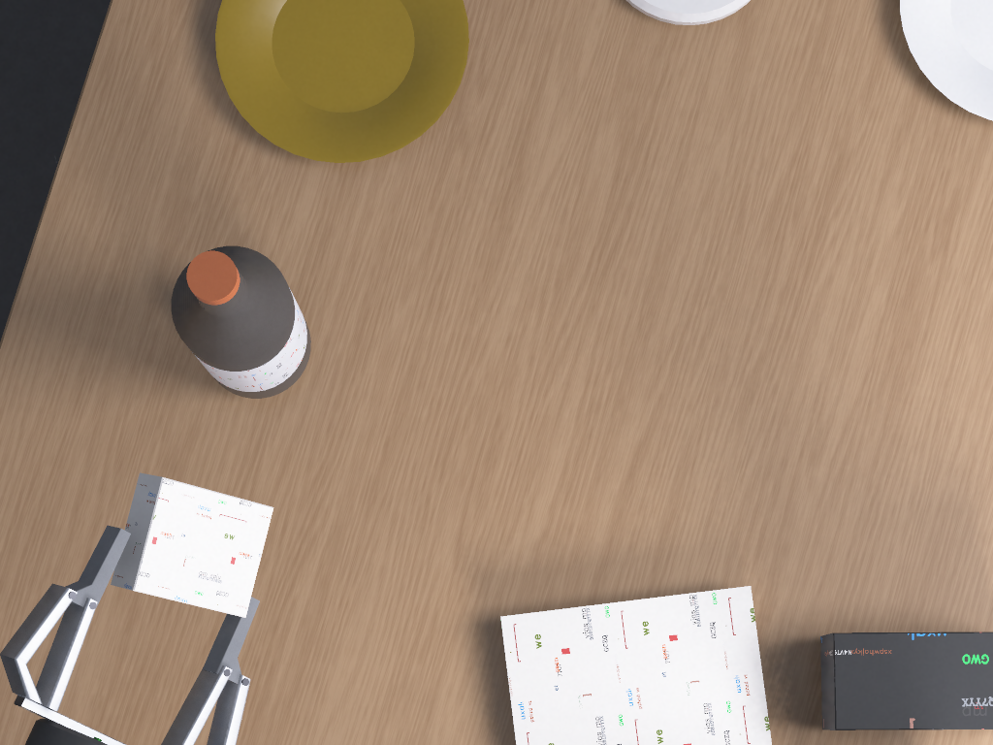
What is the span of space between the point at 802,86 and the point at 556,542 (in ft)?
1.206

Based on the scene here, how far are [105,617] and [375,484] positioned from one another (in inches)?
8.20

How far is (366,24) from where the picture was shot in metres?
1.956

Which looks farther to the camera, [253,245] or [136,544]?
[253,245]

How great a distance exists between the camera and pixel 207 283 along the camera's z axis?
1633mm

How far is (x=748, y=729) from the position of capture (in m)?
1.873

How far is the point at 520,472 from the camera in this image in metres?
1.920

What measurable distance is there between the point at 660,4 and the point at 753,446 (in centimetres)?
31.8

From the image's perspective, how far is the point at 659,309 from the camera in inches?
76.15

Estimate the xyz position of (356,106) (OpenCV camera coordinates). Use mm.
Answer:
(-99, -188, 1949)

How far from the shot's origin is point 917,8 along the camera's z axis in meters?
1.946

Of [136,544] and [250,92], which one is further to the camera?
[250,92]

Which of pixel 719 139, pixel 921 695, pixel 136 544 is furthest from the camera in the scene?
pixel 719 139

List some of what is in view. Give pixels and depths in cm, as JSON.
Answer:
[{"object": "bottle", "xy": [241, 321], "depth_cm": 170.4}]

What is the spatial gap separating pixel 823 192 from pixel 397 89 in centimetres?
31.0

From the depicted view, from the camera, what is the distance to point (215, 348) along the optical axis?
5.668 feet

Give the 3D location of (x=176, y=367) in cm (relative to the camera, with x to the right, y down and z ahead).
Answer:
(-22.4, -0.4, 193.0)

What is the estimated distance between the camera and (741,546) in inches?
75.32
